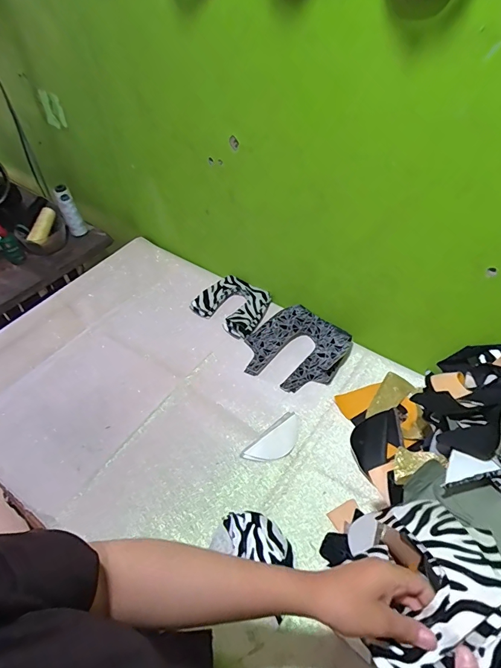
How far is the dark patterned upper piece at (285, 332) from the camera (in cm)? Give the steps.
Endpoints: (248, 335), (330, 383)
Real span: about 19.0 cm
Apparent span = sqrt((330 - 248)^2 + (383 - 335)^2) = 95 px
Focal length: about 400 px
Distance from the camera = focal length * real span / apparent span = 400 * 19.0 / 95 = 80.0 cm
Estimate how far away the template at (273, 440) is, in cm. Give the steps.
Endpoints: (243, 458), (294, 413)
Real span: about 11.7 cm
Apparent span = sqrt((294 - 243)^2 + (458 - 413)^2) = 68 px
Distance from the camera = focal length * real span / apparent span = 400 * 11.7 / 68 = 68.8 cm
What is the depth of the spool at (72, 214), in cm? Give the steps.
Endpoints: (56, 186), (82, 236)
Real span: about 15.6 cm
Apparent span = sqrt((82 - 56)^2 + (236 - 186)^2) = 56 px
Distance from the camera = focal length * real span / apparent span = 400 * 15.6 / 56 = 111.4 cm
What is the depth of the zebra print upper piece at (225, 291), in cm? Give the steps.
Endpoints: (203, 290), (260, 324)
Real span: about 14.9 cm
Apparent span = sqrt((260 - 203)^2 + (324 - 290)^2) = 66 px
Distance from the camera = focal length * real span / apparent span = 400 * 14.9 / 66 = 90.3 cm
